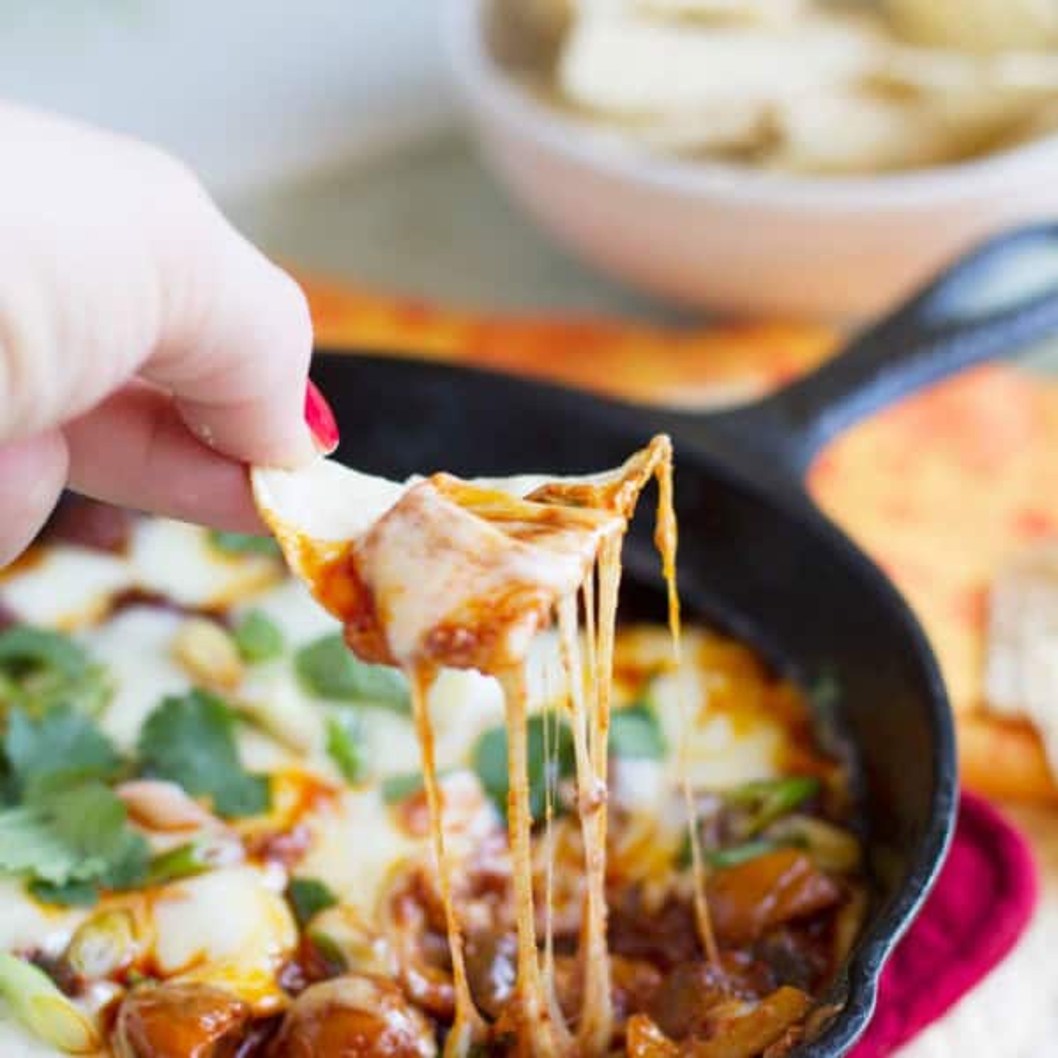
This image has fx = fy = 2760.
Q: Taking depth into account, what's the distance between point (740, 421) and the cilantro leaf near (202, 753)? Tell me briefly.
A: Just about 129 mm.
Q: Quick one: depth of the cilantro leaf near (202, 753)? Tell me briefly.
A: 506 mm from the camera.
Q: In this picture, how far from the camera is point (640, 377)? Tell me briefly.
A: Its depth is about 674 mm.
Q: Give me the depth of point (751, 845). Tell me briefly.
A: The depth is 508 mm.
